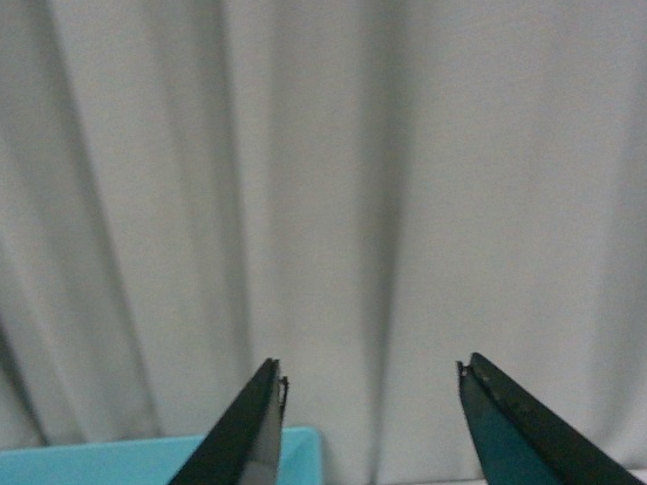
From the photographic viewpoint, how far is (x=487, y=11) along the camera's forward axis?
0.836ft

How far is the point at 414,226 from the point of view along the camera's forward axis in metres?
0.31

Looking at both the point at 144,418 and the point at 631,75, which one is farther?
the point at 144,418

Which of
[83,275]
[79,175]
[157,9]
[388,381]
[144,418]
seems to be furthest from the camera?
[144,418]

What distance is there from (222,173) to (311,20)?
107 millimetres

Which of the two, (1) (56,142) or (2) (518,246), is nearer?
(1) (56,142)

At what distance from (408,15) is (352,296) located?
7.58 inches

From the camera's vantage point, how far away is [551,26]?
0.868ft

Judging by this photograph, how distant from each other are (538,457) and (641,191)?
13.36 inches

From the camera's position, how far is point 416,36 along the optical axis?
269 mm

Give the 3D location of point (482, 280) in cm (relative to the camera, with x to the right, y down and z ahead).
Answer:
(11.3, 2.7, 33.4)

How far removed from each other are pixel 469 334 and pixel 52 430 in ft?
1.27

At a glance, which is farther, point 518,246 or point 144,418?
point 144,418

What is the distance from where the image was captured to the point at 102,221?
326 millimetres

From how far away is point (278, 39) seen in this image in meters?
0.26

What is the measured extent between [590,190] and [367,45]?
187 mm

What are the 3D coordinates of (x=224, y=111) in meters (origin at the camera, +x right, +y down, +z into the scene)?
(-0.061, -0.080, 0.290)

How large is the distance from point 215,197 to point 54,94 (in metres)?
0.11

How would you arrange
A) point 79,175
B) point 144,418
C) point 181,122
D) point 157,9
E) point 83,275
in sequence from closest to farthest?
point 157,9 < point 181,122 < point 79,175 < point 83,275 < point 144,418

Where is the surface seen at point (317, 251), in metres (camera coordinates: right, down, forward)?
(-0.005, 0.007, 0.331)

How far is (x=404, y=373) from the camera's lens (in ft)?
1.24

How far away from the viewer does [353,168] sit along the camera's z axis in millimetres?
311

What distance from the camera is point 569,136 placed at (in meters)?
0.31
